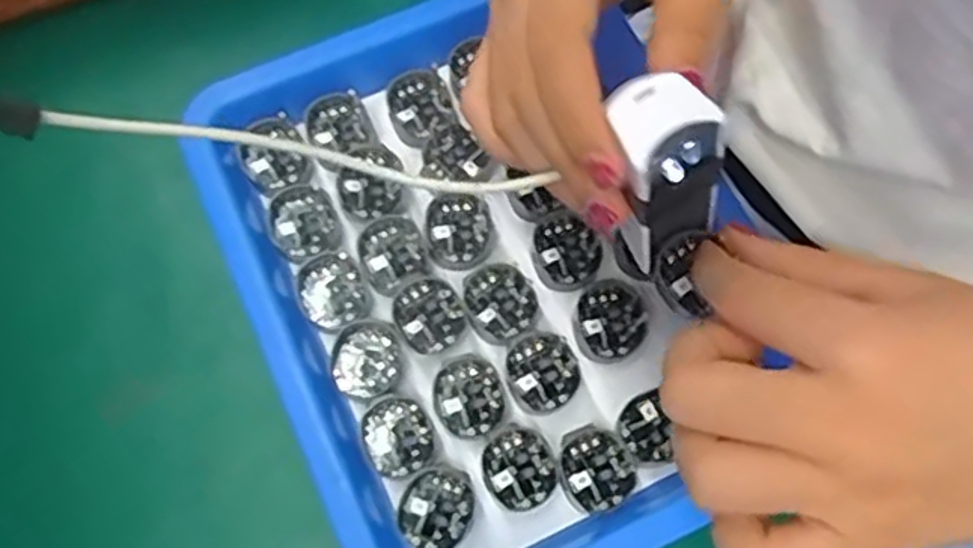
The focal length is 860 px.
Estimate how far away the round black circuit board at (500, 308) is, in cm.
31.6
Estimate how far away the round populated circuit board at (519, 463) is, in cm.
29.7
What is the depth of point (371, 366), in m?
0.31
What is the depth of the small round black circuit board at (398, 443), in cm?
30.3
